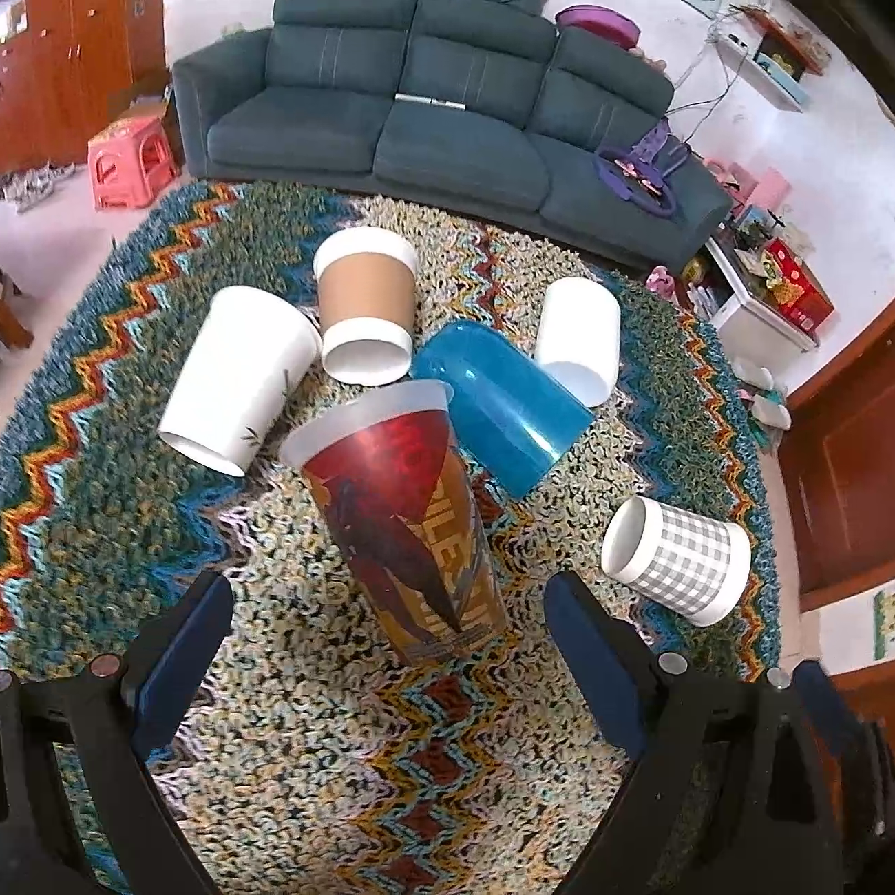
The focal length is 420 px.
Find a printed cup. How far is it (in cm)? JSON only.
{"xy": [381, 464], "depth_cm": 16.5}
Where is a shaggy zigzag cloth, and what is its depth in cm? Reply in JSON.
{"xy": [319, 765], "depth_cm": 17.0}
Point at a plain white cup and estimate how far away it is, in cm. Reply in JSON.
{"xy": [254, 349], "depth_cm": 19.9}
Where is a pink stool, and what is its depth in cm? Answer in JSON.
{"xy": [132, 166], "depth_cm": 111.4}
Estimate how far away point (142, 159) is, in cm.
113.2
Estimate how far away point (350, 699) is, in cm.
18.7
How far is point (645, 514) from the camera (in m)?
0.201
